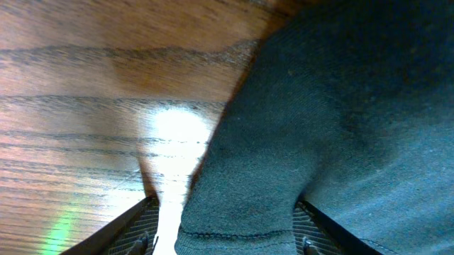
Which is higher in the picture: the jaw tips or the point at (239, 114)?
the point at (239, 114)
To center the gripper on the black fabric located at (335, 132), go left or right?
right
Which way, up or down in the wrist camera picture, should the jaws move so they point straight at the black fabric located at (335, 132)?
up
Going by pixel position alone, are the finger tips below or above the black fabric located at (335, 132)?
below
